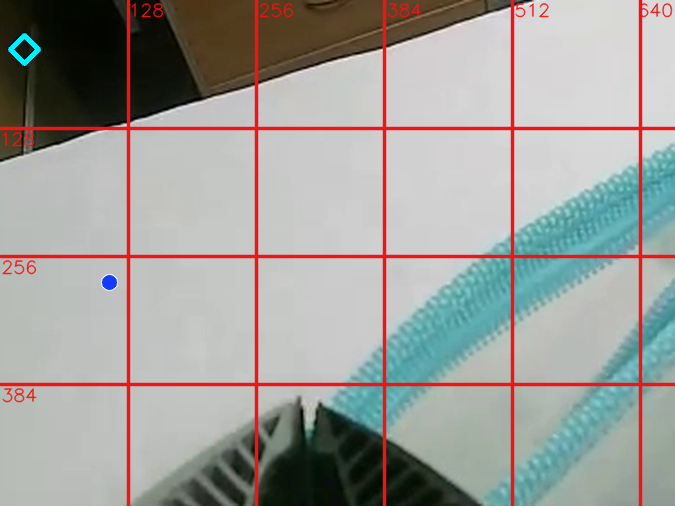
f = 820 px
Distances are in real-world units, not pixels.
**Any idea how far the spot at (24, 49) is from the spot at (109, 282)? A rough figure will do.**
They're about 1.7 m apart.

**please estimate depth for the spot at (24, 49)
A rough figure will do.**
I'd say 2.0 m.

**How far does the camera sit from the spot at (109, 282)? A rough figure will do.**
Estimated at 0.6 m.

